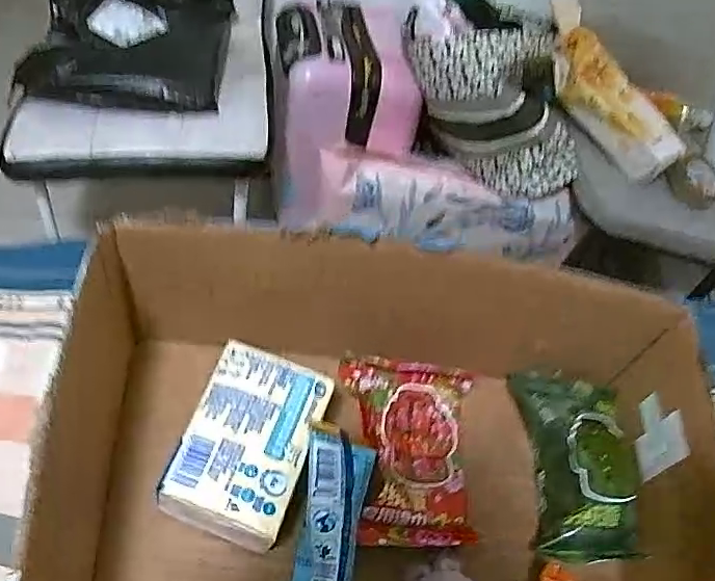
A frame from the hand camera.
Prompt: What depth would a depth sensor at the camera report for the spot at (105,495)?
A) 6.8 cm B) 14.7 cm C) 70.2 cm D) 32.1 cm
Response: D

Prompt: What depth would a depth sensor at the camera report for the spot at (181,272)?
A) 158.2 cm B) 73.3 cm C) 33.9 cm D) 341.6 cm
Response: C

Prompt: What depth would a depth sensor at the camera report for the spot at (657,571)?
A) 69.0 cm B) 33.0 cm
Response: B

Prompt: What depth would a depth sensor at the camera report for the spot at (361,71)?
A) 48.9 cm B) 104.5 cm C) 478.1 cm D) 223.5 cm
Response: B

Prompt: What depth would a depth sensor at the camera report for the spot at (88,387)?
A) 18.7 cm B) 29.2 cm
Response: B

